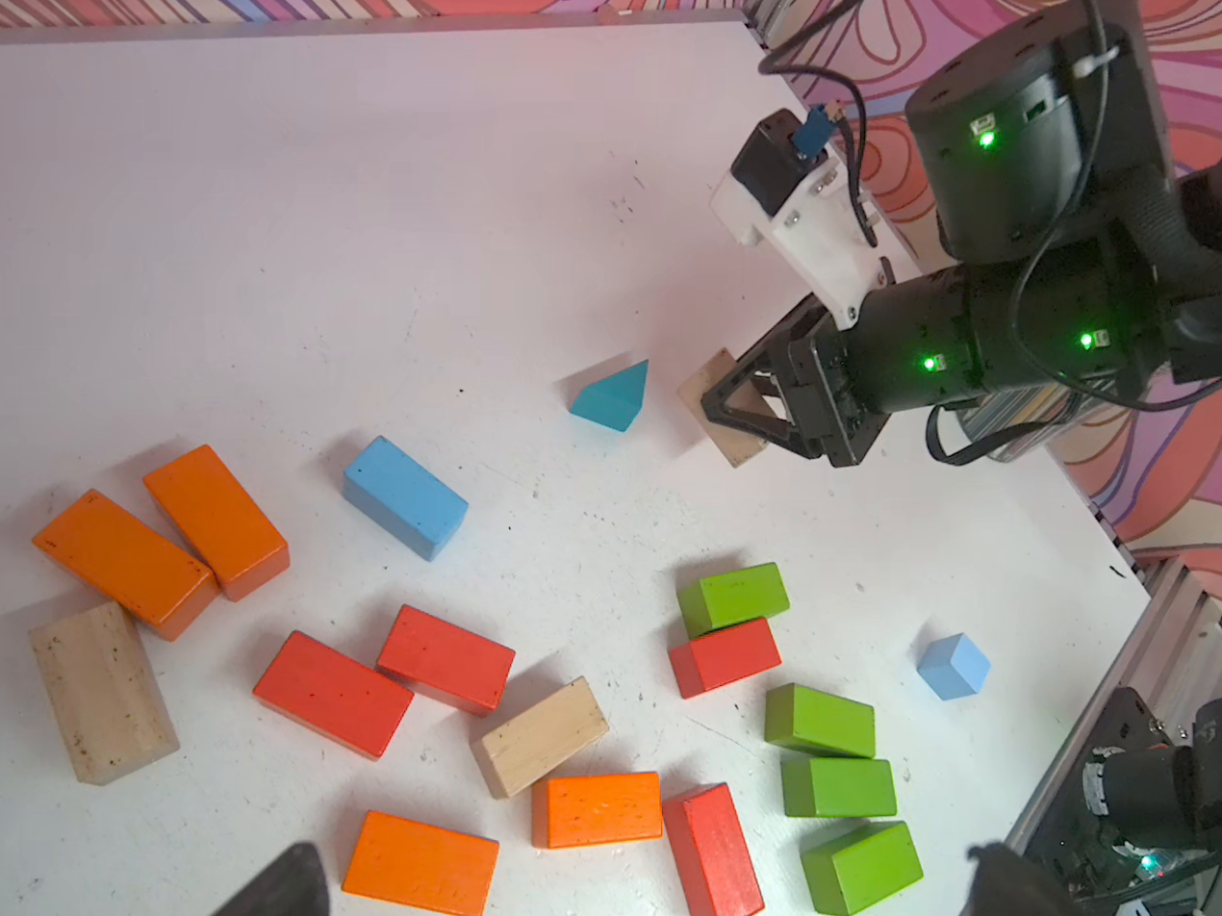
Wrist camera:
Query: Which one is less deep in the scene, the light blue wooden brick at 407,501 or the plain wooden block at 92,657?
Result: plain wooden block
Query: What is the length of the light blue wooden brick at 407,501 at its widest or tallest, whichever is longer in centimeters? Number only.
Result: 6.1
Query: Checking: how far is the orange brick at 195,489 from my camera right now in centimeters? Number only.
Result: 29.2
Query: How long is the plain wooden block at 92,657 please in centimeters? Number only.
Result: 6.2
